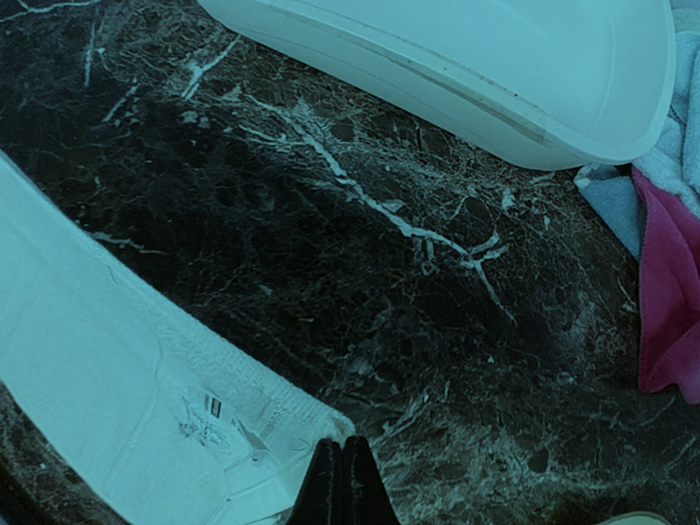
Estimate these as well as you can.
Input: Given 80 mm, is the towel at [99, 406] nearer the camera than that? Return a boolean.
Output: False
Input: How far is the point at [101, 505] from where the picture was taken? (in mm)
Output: Around 191 mm
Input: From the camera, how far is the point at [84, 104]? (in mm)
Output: Around 245 mm
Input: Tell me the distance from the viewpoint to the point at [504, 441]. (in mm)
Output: Around 196 mm
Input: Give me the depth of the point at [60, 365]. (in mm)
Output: Around 144 mm
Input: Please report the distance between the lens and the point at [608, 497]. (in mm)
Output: Around 183 mm
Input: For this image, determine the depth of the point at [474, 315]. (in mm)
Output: Around 210 mm
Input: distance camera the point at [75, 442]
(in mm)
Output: Around 140 mm
